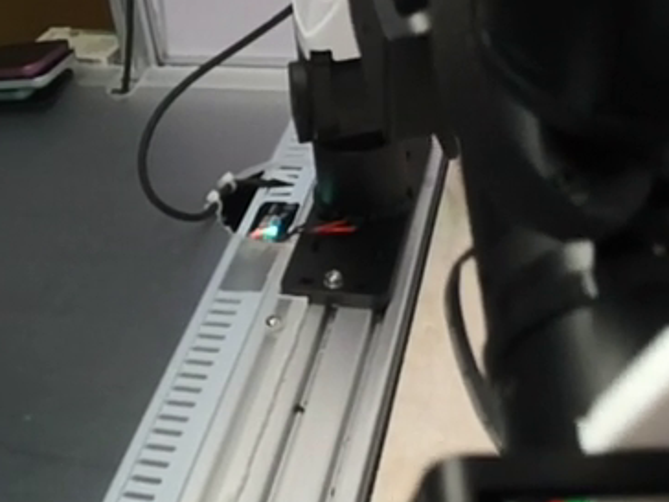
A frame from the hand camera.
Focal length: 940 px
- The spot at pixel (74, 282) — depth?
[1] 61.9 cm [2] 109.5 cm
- 1
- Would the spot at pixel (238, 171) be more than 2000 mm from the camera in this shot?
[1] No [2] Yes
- 1
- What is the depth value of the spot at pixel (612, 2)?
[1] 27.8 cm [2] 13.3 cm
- 2
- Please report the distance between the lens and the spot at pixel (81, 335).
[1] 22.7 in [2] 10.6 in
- 1
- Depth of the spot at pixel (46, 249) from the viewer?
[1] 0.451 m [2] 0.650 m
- 2
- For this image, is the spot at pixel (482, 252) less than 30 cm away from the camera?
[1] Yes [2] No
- 1
